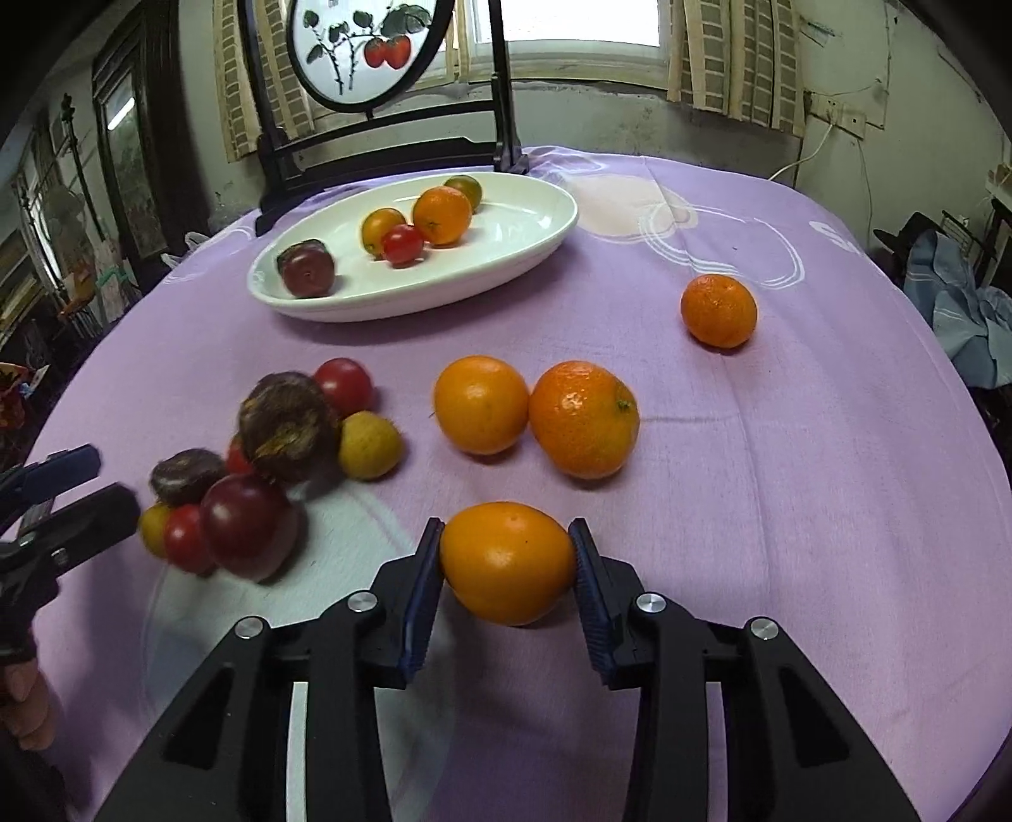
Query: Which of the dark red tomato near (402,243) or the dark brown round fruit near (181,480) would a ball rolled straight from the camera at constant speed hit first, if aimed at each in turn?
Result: the dark brown round fruit
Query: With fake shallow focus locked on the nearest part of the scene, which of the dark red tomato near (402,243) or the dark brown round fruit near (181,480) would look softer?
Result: the dark red tomato
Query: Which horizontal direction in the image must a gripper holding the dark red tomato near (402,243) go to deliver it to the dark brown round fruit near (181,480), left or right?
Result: left
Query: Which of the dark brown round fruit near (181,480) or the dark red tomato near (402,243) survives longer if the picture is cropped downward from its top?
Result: the dark brown round fruit
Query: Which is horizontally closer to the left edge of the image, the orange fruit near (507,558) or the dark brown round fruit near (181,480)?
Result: the dark brown round fruit
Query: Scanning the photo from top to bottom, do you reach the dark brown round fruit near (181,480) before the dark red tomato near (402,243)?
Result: no
